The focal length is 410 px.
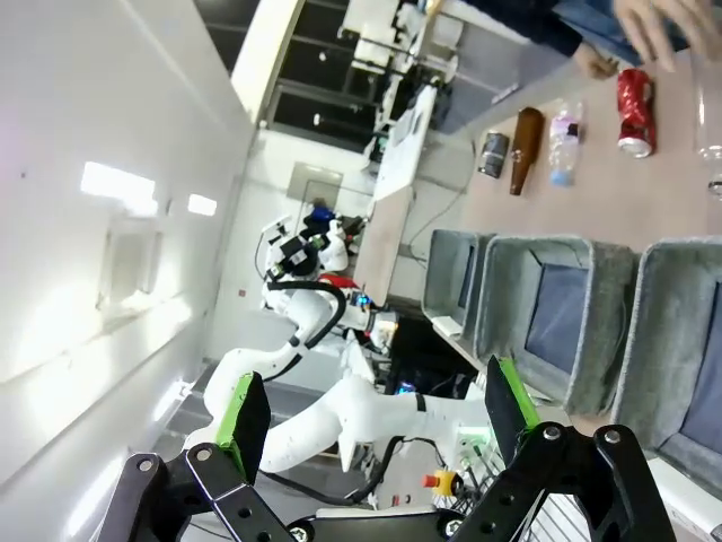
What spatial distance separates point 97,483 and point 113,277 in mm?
1627

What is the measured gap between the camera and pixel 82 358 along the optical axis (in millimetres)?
2120

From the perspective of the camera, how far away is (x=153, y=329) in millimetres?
3263

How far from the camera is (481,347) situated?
69.9 cm

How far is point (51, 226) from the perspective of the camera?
168.5 centimetres

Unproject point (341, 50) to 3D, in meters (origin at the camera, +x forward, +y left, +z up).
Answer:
(4.964, 0.264, 3.070)

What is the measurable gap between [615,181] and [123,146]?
2662 millimetres

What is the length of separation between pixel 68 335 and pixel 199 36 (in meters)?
2.451

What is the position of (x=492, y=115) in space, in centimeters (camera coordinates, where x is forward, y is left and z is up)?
(304.7, -106.2, 131.9)

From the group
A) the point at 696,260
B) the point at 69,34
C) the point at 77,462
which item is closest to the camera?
the point at 696,260

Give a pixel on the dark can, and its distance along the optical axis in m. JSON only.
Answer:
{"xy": [493, 154], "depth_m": 0.947}

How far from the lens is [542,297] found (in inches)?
26.23

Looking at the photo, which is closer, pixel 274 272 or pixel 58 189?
pixel 274 272

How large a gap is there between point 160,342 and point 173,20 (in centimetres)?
272.2

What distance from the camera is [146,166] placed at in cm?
264.0

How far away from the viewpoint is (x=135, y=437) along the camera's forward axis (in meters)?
3.220

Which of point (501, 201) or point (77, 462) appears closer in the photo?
point (501, 201)

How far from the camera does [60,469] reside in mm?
1930
